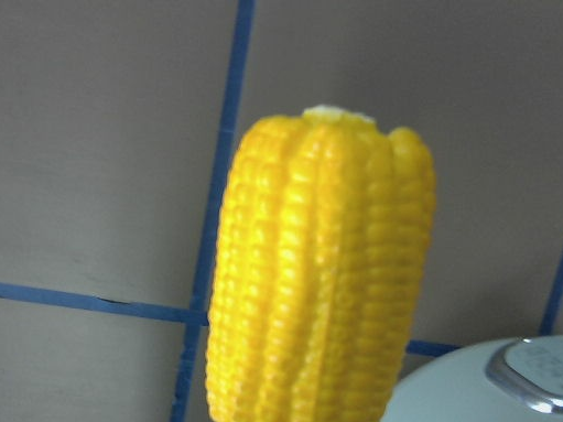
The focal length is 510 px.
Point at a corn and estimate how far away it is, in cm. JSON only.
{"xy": [326, 214], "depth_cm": 11.2}
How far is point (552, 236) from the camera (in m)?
0.34
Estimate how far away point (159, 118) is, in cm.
31.1
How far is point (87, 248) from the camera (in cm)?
32.3
